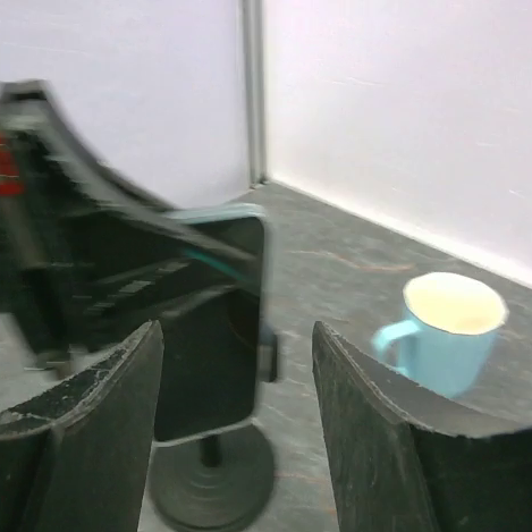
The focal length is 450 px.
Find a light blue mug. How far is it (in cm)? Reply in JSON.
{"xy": [454, 313], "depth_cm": 41.5}
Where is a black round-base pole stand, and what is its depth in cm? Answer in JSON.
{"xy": [212, 483], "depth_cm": 37.1}
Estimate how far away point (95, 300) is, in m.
0.175
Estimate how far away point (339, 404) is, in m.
0.109
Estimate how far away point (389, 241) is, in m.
0.673
